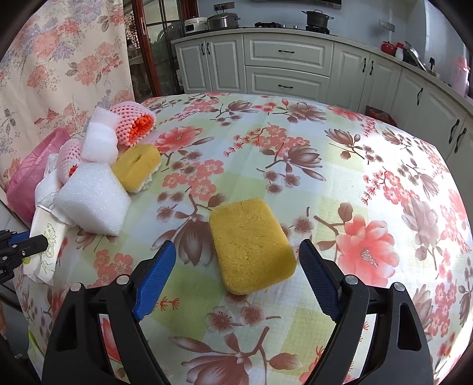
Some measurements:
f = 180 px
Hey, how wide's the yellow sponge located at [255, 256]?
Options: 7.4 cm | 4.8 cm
4.8 cm
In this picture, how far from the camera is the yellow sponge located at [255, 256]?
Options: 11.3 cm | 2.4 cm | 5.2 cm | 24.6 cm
11.3 cm
